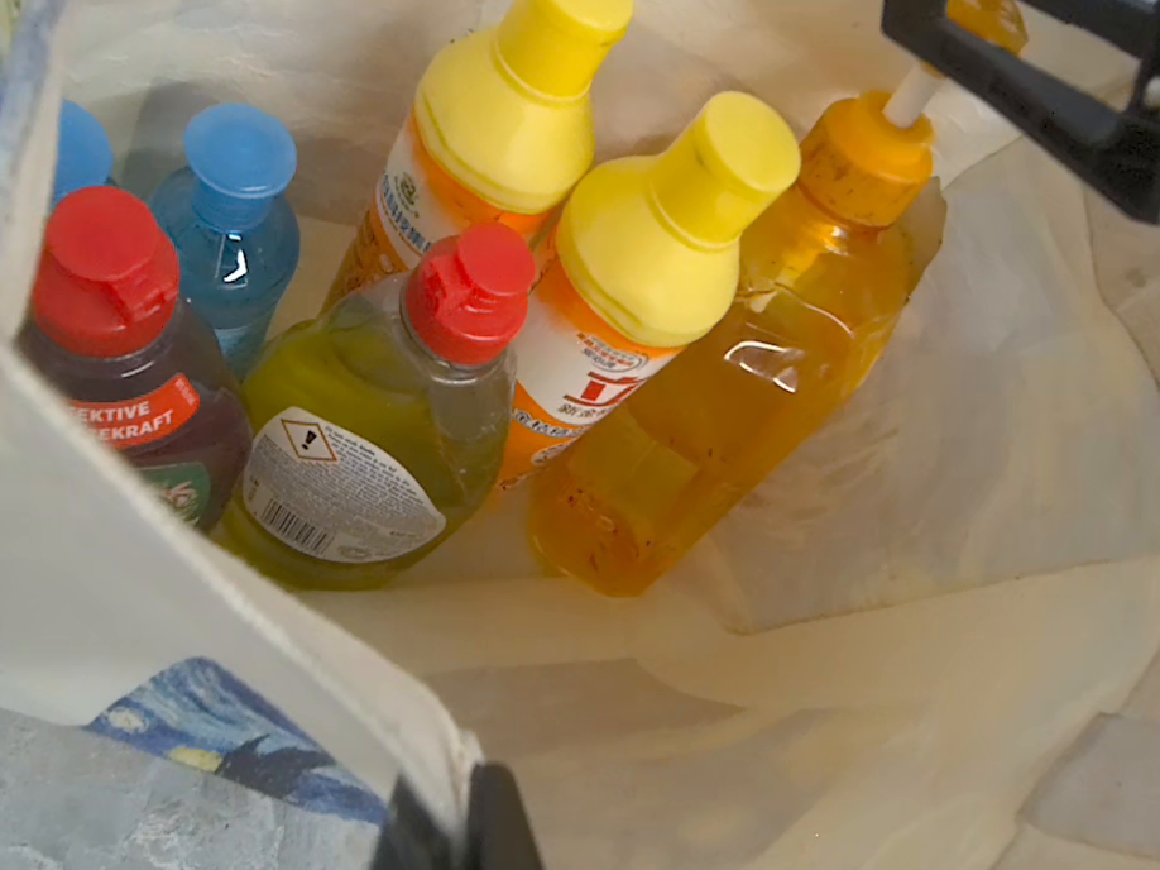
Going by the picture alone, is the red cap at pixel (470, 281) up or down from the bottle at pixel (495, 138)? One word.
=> Down
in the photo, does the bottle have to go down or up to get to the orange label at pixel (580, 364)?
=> Down
